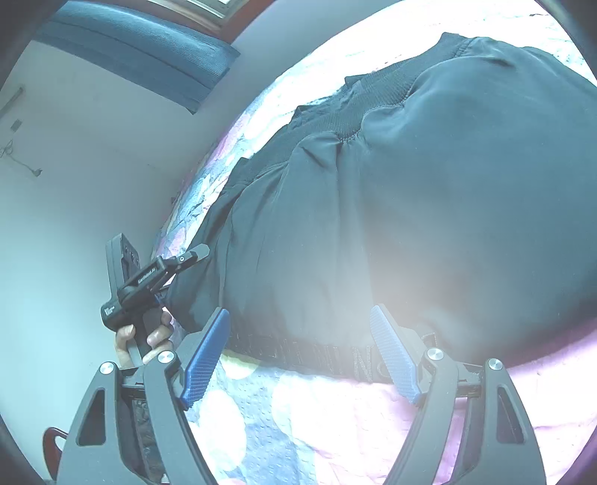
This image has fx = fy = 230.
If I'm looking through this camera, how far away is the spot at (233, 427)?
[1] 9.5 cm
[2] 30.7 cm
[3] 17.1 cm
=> [3] 17.1 cm
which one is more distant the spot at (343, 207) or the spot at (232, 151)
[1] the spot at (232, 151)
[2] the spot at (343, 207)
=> [1] the spot at (232, 151)
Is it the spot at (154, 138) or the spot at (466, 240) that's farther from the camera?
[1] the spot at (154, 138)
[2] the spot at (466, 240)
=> [1] the spot at (154, 138)
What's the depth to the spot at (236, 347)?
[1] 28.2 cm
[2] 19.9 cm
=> [2] 19.9 cm
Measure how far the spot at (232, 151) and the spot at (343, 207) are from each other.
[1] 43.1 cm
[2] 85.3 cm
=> [1] 43.1 cm
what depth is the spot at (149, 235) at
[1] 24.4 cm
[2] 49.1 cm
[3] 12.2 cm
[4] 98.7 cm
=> [4] 98.7 cm
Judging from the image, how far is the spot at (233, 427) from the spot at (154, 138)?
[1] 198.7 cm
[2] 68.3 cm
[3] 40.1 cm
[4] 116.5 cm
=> [4] 116.5 cm
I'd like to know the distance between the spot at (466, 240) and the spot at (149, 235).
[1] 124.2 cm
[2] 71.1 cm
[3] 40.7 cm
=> [1] 124.2 cm
